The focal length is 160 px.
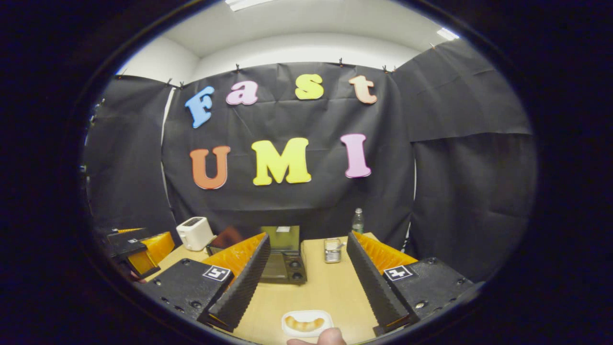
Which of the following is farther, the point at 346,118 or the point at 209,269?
the point at 346,118

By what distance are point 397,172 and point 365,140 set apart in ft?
1.131

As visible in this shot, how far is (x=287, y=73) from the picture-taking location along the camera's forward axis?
920 millimetres

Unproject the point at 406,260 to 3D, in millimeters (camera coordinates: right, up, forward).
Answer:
(72, -70, 77)

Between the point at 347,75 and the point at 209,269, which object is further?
the point at 347,75

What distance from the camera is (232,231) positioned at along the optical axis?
1.842 ft

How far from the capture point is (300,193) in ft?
3.085

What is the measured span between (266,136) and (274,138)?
0.178 ft

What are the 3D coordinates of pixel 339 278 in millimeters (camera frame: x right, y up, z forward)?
(122, -447, 459)

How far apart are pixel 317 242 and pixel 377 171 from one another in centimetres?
63.4

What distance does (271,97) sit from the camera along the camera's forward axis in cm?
91.8

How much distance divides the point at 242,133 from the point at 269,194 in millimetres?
480

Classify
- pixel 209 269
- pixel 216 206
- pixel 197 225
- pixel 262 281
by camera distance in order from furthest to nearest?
pixel 216 206, pixel 197 225, pixel 262 281, pixel 209 269

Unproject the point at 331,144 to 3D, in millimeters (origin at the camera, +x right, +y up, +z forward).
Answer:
(151, 226, 961)

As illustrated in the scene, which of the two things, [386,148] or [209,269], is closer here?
[209,269]

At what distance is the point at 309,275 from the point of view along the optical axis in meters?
0.491

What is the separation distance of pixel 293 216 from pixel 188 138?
94.9 centimetres

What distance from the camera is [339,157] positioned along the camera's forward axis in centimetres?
95.4

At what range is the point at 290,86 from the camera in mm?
930

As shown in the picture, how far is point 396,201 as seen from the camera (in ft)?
3.101

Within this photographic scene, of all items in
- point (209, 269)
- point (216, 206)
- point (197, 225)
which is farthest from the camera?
point (216, 206)

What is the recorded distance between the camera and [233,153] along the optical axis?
900mm

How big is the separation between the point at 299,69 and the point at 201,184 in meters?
1.197
